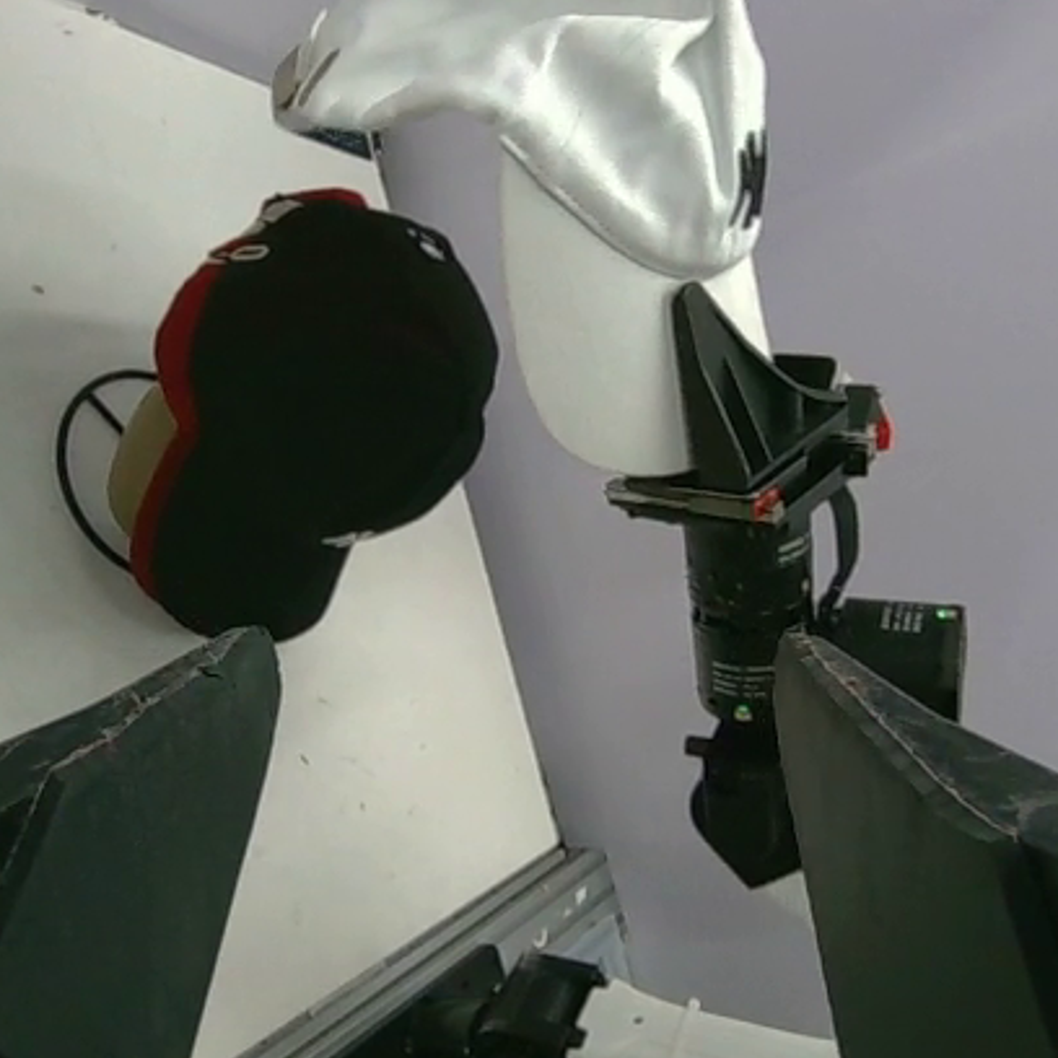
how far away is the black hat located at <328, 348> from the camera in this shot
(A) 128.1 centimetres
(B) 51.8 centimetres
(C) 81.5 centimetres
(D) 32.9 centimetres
(B) 51.8 centimetres
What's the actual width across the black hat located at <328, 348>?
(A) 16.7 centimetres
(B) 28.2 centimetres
(A) 16.7 centimetres
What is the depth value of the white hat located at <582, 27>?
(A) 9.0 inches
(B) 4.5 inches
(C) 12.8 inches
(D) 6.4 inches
(C) 12.8 inches
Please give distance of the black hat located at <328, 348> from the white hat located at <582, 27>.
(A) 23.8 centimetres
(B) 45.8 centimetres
(A) 23.8 centimetres
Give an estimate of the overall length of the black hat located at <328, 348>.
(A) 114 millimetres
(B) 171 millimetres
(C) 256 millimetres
(C) 256 millimetres
